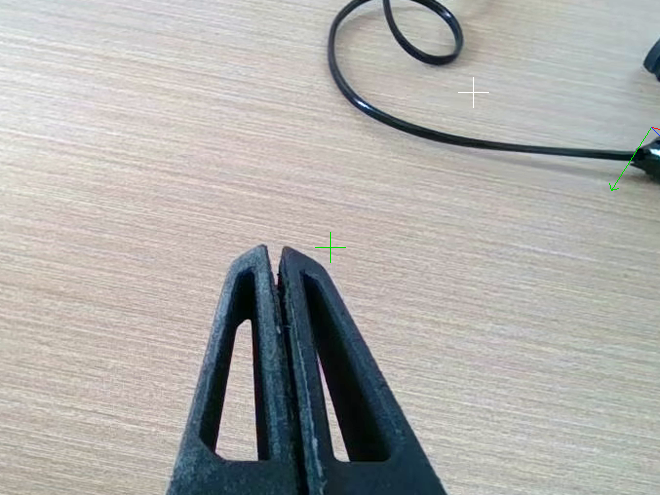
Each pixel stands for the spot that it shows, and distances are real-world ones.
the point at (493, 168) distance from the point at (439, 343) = 114 mm
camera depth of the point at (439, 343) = 242 mm
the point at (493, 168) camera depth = 321 mm
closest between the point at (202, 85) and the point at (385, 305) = The point at (385, 305)
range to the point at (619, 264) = 293 mm
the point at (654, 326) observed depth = 272 mm
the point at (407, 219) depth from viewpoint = 284 mm
